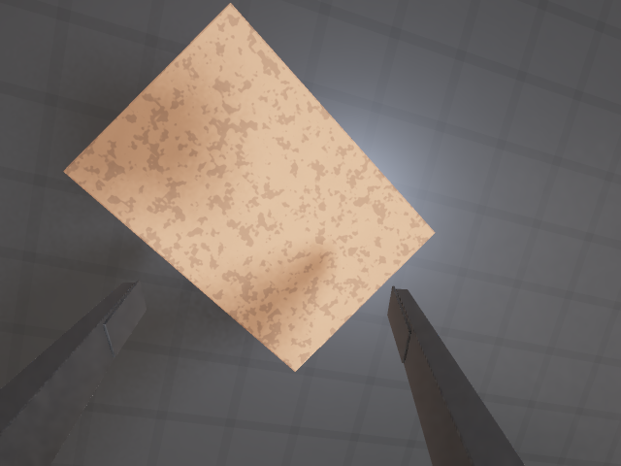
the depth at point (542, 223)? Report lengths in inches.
6.9 inches
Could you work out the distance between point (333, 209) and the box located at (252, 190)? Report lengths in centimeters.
3.3 centimeters
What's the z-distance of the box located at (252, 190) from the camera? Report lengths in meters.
0.133 meters
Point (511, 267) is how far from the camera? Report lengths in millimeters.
178 millimeters
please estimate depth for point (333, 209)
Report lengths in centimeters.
13.8 centimeters
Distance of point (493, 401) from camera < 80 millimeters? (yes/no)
no
